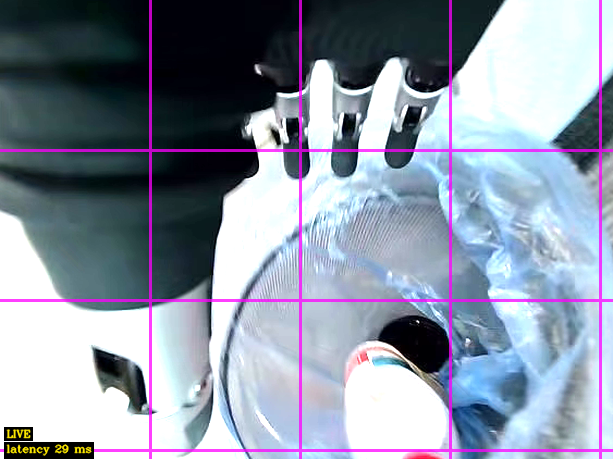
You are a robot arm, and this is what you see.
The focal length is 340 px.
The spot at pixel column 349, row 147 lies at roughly 18.5 centimeters from the camera.
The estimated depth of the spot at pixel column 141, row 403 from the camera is 8.6 centimeters.
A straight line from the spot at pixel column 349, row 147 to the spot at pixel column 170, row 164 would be 14.7 centimeters long.
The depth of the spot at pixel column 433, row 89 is 12.5 centimeters.
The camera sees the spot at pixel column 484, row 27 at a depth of 7.1 centimeters.
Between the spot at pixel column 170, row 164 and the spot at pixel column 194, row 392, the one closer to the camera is the spot at pixel column 170, row 164.
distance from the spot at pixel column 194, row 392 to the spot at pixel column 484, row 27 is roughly 11.0 centimeters
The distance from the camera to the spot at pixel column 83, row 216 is 4.8 centimeters.
